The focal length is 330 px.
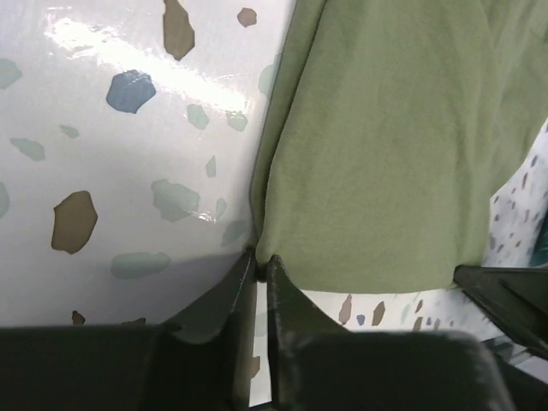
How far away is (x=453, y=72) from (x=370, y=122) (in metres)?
0.08

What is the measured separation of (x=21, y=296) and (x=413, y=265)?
219 millimetres

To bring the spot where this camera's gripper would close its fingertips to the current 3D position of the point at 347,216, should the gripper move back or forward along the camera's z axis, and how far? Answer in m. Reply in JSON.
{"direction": "forward", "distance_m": 0.027}

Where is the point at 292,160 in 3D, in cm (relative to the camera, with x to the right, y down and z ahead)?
(0.6, -2.1, 14.4)

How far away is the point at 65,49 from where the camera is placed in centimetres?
9.3

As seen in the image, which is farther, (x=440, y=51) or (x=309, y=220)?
(x=440, y=51)

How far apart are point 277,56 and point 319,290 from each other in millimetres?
119

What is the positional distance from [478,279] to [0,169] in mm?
311

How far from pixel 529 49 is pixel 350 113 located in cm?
22.6

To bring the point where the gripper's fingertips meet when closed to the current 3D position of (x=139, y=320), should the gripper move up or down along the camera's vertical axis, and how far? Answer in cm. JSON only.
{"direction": "down", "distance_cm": 1.8}

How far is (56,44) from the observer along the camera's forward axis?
91 mm

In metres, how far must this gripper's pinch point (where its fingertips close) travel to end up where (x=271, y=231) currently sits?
0.01

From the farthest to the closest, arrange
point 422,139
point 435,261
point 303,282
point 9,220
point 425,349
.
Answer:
point 435,261
point 422,139
point 303,282
point 9,220
point 425,349

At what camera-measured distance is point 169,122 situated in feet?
0.38

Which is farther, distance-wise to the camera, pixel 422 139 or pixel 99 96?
pixel 422 139

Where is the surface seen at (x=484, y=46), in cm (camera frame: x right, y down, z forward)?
(13.2, -10.4, 21.3)

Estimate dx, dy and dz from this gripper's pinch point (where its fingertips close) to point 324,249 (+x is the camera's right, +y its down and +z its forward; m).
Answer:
(0.032, -0.003, 0.024)

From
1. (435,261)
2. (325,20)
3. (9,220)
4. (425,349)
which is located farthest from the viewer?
(435,261)

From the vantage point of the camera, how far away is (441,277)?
0.886ft

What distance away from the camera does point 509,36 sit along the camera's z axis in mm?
240

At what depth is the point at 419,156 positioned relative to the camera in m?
0.20

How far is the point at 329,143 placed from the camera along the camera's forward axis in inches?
6.06

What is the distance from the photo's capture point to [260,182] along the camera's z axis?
14.3 centimetres

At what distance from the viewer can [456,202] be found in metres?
0.25

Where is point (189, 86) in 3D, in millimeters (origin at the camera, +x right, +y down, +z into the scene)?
(-31, -43, 116)

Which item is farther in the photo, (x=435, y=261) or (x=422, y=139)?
(x=435, y=261)
